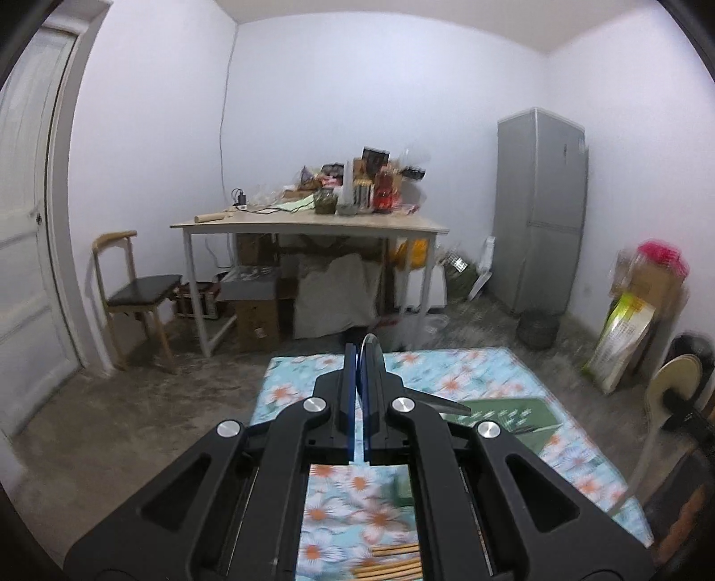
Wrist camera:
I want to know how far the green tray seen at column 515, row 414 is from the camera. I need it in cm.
The depth is 27.6 centimeters.
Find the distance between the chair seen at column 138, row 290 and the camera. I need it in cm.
Roughly 106.6 centimeters.
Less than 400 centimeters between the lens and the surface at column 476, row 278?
yep
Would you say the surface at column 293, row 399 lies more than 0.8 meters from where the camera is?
nope
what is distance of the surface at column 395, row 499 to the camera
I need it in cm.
26.1 centimeters.
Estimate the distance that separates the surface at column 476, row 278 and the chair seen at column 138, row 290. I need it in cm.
Around 238.9 centimeters.
